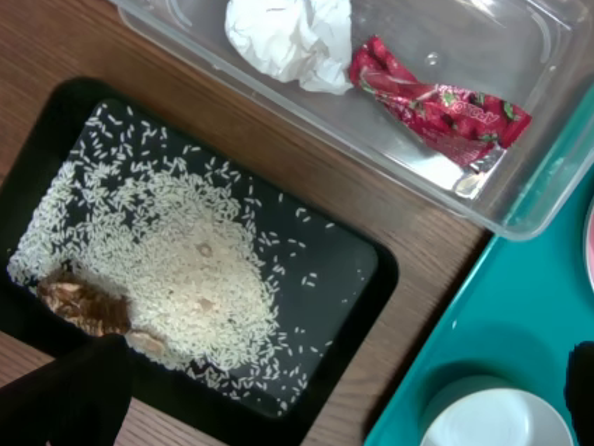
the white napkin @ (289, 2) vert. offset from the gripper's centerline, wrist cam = up: 0.057 metres
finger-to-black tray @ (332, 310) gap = 0.275 metres
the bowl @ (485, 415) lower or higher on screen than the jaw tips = lower
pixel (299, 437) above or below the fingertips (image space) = below
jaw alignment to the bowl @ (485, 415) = right: 0.111 metres and down: 0.253 metres
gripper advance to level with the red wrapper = 0.228 metres
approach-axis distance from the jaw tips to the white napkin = 0.262 metres
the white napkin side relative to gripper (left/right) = left
